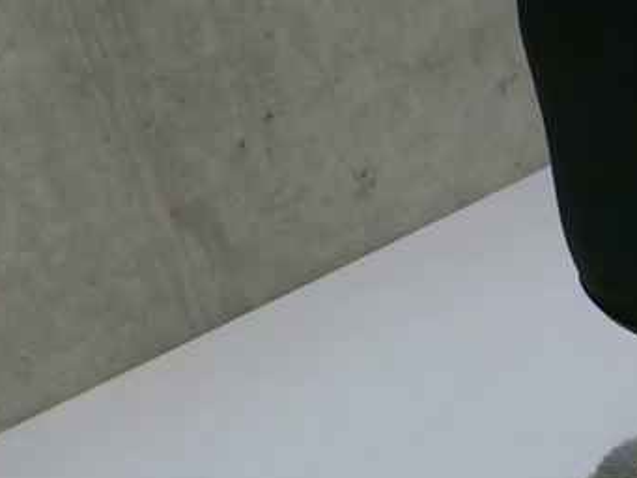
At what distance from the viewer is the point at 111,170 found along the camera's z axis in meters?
0.646

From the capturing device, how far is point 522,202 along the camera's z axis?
0.758m

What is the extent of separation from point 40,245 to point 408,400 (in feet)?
1.146

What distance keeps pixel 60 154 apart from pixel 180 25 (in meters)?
0.163

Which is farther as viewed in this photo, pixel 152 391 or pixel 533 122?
pixel 533 122

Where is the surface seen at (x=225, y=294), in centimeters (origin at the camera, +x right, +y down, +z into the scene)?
(-9.0, 5.2, 70.6)

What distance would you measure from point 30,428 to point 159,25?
1.218 feet

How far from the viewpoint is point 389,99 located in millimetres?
765

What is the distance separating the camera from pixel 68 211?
63.3cm

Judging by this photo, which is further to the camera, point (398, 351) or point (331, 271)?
point (331, 271)

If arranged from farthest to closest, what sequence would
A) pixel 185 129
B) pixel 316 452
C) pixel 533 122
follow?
pixel 533 122 > pixel 185 129 > pixel 316 452

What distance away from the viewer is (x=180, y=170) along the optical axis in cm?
67.4

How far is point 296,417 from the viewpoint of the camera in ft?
1.615

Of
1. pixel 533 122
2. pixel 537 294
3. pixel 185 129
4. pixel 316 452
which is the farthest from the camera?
pixel 533 122

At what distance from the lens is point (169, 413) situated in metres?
0.559

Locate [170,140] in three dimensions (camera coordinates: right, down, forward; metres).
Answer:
(-0.137, -0.091, 0.667)

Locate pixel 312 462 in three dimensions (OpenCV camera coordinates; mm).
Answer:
(-4, 128, 437)

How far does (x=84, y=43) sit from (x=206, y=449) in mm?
363

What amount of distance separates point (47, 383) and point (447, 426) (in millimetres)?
377

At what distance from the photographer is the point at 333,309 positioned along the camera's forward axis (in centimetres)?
64.6

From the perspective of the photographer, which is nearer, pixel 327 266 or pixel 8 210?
pixel 8 210

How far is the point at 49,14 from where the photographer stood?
0.607m

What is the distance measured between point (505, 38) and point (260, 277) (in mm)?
385
